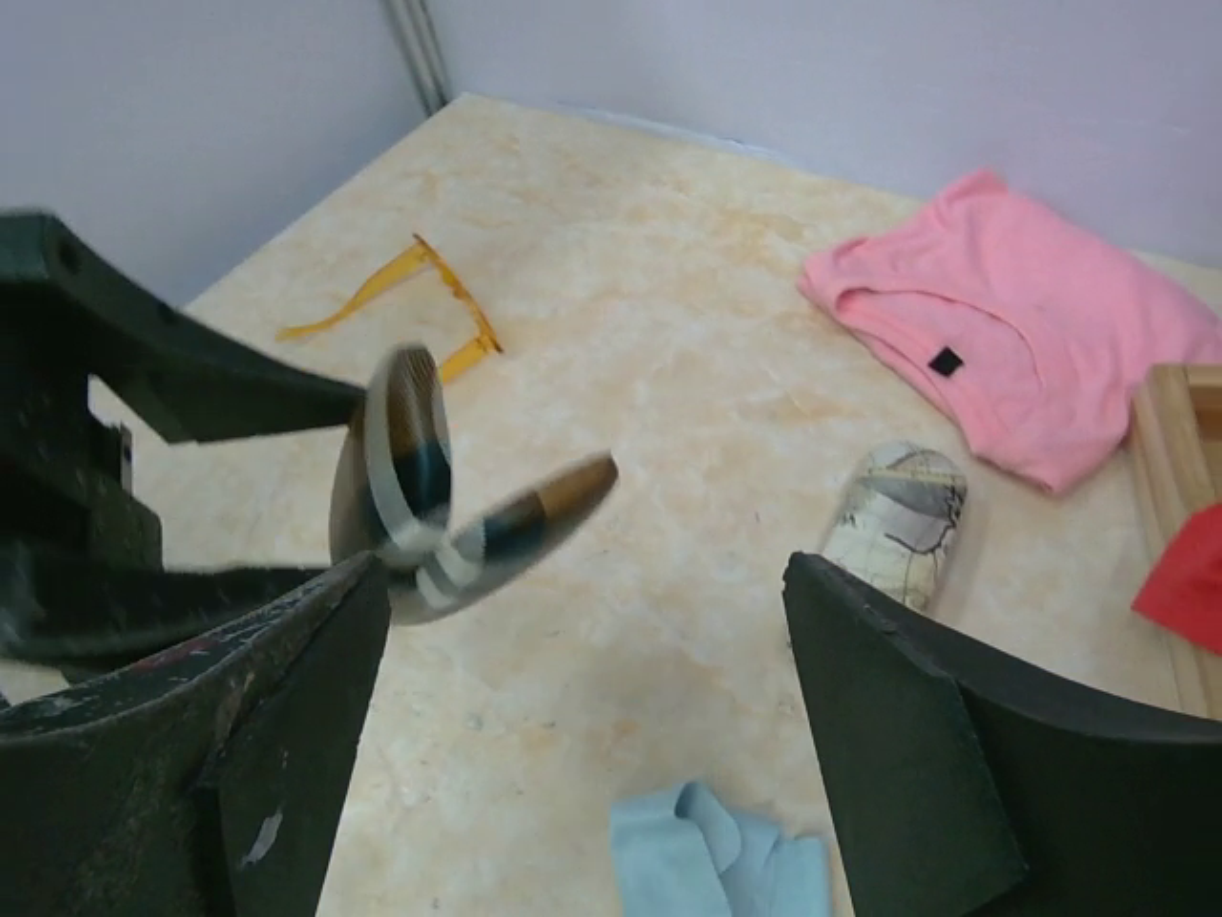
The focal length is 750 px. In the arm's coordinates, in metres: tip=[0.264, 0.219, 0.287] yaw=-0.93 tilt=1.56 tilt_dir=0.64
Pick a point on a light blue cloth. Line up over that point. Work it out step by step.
Light blue cloth: pixel (694, 858)
Spot straight below the gripper: (685, 854)
Offset right in the picture ≈ 0.004 m
Offset up in the picture ≈ -0.002 m
Picture right, in the arm's axes = (cos(yaw), sin(yaw)) = (cos(-0.93), sin(-0.93)) = (0.598, -0.802)
Picture up, in the arm's axes = (-sin(yaw), cos(yaw)) = (0.802, 0.598)
Move = offset right · picture right + offset up · picture up = 0.004 · (0.598, -0.802) + (-0.002) · (0.802, 0.598) = (0.001, -0.004) m
Goal = tip + move = (0.264, 0.219) + (0.001, -0.004) = (0.265, 0.215) m
Distance to move = √(0.001² + (-0.004)²) = 0.004 m
Lined up before moving (within 0.02 m)? 0.004 < 0.02, so yes
